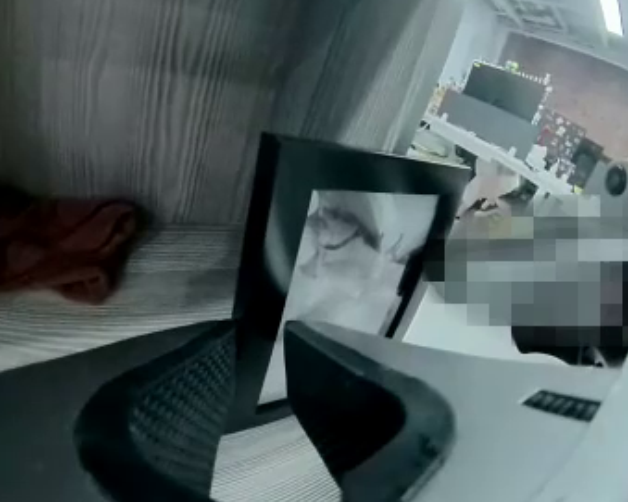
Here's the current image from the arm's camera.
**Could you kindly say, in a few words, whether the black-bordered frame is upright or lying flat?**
Upright, tilted in view

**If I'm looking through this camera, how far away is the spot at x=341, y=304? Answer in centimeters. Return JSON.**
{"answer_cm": 13.8}

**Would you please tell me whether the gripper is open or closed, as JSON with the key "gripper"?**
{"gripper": "open"}

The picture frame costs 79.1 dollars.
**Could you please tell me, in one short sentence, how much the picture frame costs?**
The picture frame costs 79.1 dollars.

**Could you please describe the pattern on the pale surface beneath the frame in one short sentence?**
It has a streaky, wood-grain-like pattern of fine lines.

